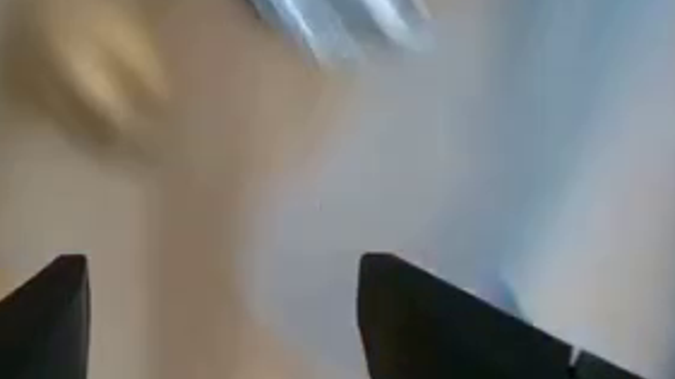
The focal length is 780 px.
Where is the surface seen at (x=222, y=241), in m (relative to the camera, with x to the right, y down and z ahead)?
(-0.033, 0.015, 0.220)

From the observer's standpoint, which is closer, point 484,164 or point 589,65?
point 484,164

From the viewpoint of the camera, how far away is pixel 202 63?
20.1 centimetres

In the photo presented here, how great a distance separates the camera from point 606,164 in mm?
330

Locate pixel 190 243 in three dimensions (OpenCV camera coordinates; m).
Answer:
(-0.041, 0.015, 0.213)

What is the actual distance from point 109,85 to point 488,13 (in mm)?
143

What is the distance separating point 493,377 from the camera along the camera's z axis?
0.263 feet

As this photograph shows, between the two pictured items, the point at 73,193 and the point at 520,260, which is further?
the point at 520,260

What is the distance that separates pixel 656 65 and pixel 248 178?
192mm

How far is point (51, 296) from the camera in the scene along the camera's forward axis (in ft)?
0.28

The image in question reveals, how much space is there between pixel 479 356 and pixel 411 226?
0.611 ft

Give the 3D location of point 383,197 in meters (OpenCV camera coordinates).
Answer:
(0.013, 0.002, 0.257)

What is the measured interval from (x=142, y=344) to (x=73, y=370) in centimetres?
13.1

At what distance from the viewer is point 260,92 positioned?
216 millimetres

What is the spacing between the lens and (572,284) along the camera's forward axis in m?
0.34

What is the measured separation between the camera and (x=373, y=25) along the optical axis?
23.5cm

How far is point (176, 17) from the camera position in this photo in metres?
0.19

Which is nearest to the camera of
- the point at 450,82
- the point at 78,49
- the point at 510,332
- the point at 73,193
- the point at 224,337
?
the point at 510,332

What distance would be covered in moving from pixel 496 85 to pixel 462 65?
0.71 inches

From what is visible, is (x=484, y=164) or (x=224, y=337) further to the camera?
(x=484, y=164)

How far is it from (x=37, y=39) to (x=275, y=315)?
115 millimetres

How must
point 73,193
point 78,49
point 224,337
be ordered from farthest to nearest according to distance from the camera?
point 224,337 → point 73,193 → point 78,49

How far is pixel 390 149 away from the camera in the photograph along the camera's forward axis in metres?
0.25
